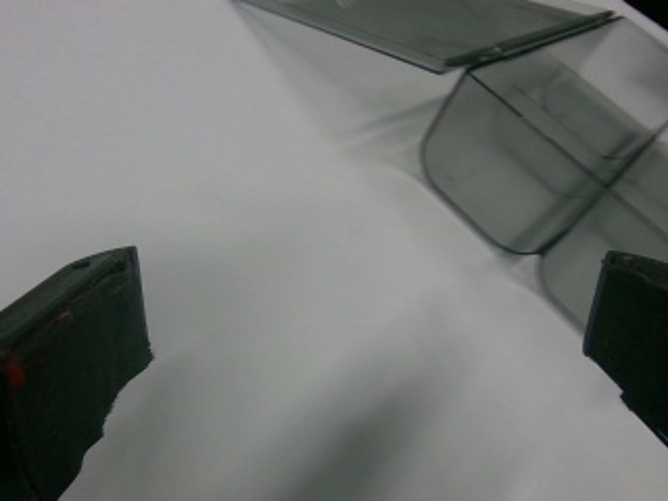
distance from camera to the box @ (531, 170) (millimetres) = 164
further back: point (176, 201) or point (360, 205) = point (360, 205)
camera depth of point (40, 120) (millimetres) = 136
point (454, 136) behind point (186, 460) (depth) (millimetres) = 69
